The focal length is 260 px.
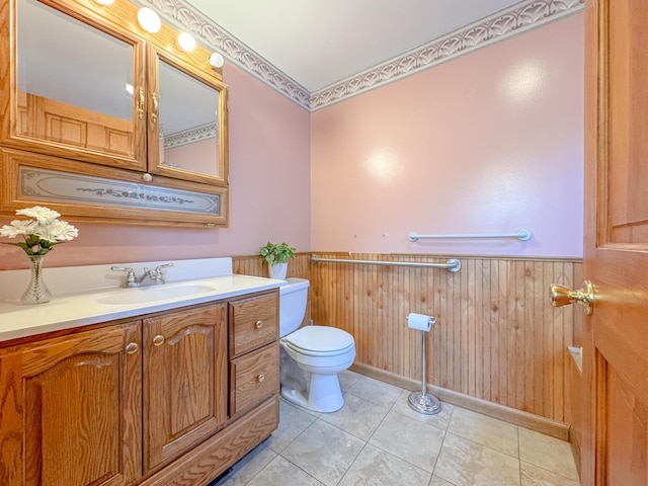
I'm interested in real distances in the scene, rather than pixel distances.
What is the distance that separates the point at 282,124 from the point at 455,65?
3.99 ft

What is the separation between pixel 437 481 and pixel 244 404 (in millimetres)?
906

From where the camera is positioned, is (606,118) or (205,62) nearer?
(606,118)

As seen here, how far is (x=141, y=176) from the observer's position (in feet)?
4.01

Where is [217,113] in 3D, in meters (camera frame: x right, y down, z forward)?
(-0.63, -0.77, 1.54)

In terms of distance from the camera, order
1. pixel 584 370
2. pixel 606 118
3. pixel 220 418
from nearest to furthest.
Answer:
pixel 606 118
pixel 584 370
pixel 220 418

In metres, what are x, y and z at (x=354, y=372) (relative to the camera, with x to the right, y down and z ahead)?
(0.24, 1.01, 2.02)

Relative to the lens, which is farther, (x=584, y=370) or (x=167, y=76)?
(x=167, y=76)

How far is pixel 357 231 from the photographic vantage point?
2012mm

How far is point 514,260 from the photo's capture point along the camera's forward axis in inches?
57.4

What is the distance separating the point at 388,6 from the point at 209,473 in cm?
239

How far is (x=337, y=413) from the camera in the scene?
1562mm

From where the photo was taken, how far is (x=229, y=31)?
5.22 ft

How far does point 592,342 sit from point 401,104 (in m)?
1.72

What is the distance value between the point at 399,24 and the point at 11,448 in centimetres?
235

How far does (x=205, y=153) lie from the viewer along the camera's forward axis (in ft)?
4.90

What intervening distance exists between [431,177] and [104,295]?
184 cm

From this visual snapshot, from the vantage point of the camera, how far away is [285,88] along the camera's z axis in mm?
2002

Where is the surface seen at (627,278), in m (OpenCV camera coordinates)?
(0.46, 0.05, 0.39)

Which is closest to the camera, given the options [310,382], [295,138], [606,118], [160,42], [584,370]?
[606,118]

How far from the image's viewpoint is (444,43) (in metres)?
1.63

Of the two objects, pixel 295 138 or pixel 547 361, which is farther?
pixel 295 138

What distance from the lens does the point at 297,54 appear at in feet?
5.80
